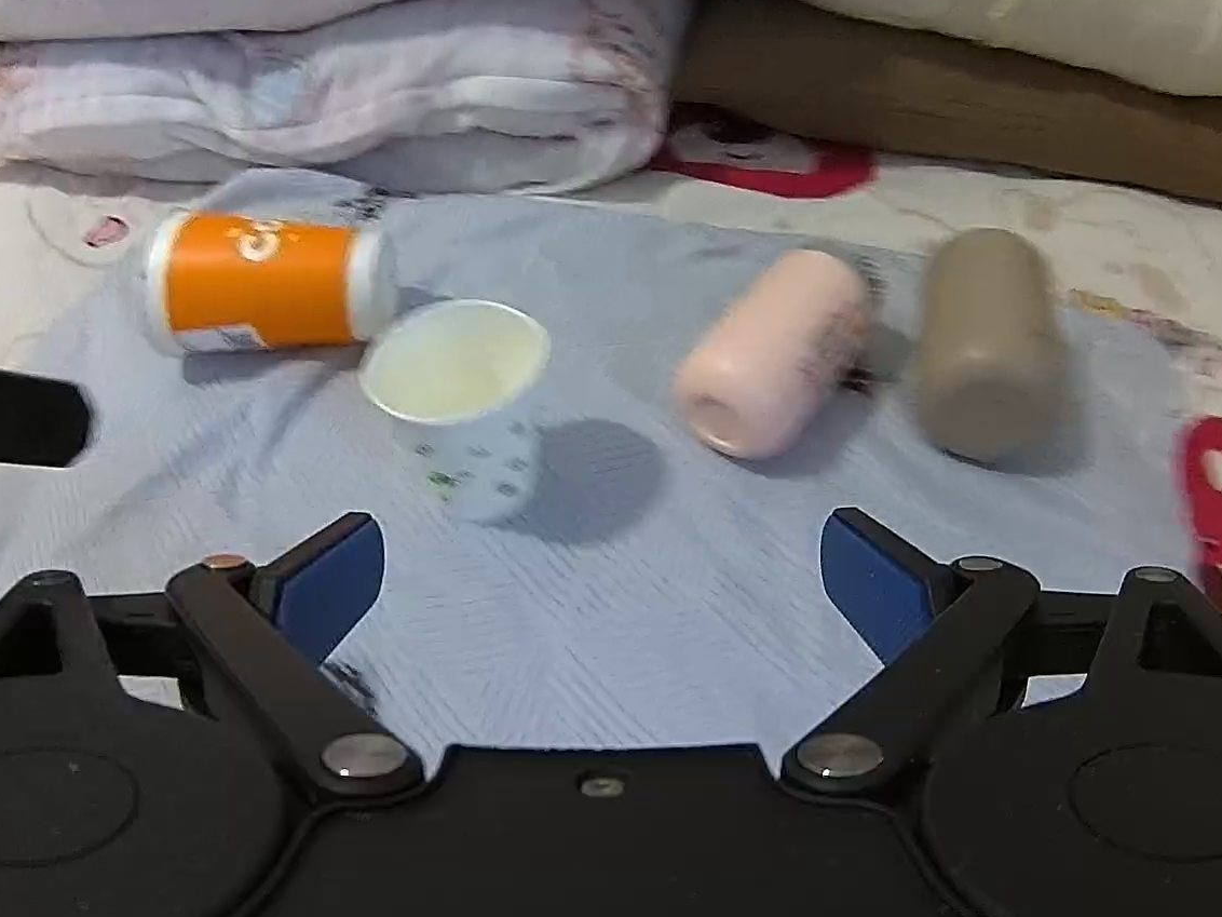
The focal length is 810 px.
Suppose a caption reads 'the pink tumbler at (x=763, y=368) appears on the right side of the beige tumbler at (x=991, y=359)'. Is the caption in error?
yes
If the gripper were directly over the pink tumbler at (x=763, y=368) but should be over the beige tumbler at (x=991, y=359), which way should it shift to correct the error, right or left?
right
